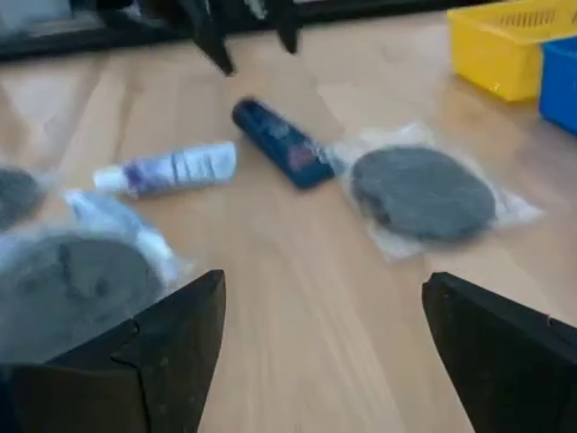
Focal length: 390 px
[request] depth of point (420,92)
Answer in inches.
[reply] 14.8 inches
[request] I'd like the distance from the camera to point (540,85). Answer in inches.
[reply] 13.2 inches
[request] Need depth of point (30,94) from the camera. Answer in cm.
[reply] 42.8 centimeters
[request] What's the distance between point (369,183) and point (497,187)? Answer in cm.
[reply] 8.6 centimeters
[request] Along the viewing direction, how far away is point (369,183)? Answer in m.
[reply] 0.256 meters
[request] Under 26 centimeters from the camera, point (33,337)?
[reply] yes
